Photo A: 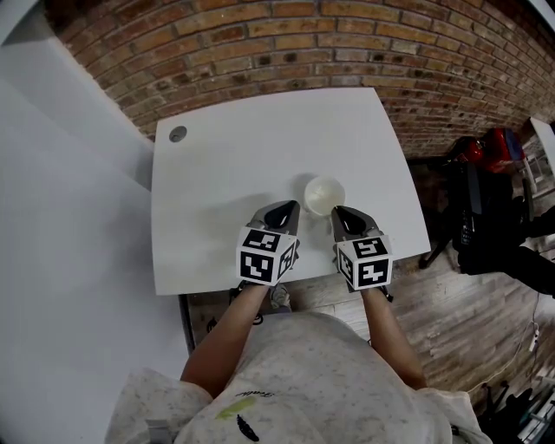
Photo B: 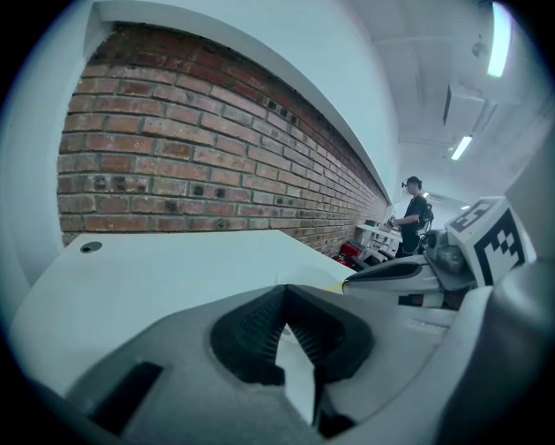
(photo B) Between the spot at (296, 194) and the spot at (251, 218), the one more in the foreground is the spot at (251, 218).
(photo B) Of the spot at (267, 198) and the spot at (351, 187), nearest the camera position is the spot at (267, 198).
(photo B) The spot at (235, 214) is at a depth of 0.52 m.
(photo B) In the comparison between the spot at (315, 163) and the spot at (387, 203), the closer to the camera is the spot at (315, 163).
